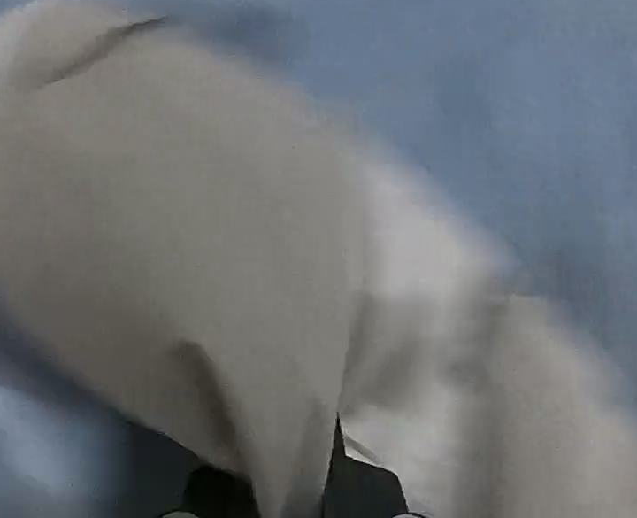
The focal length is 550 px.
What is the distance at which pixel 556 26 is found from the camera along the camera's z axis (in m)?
0.348

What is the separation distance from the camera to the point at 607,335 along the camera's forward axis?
25.4 centimetres

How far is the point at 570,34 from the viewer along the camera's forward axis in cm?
35.0

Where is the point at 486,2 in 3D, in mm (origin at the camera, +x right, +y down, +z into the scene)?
(111, -170, 331)

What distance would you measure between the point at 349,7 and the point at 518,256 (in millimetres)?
158

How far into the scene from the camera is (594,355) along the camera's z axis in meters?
0.245

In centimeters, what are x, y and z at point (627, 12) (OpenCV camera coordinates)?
(27.2, -22.0, 40.5)

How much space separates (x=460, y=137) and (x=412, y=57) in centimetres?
5.2

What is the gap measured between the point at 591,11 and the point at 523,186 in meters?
0.223

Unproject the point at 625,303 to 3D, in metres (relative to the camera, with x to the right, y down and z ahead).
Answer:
(0.164, 0.021, 0.268)

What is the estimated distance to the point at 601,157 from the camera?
12.05 inches

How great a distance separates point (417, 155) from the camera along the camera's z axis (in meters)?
0.257

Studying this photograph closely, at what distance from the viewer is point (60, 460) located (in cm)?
15.5

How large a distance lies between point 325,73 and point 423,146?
0.190 ft

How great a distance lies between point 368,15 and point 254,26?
69 mm

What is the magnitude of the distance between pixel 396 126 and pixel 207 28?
10.0 cm

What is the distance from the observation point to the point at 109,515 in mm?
152

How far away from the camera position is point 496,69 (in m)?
0.304
